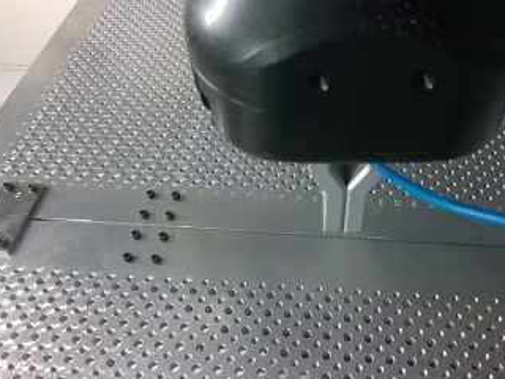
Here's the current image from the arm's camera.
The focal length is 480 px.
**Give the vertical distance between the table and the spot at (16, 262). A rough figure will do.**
Its height is 0.00 m.

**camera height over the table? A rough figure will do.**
The camera is at 0.44 m.

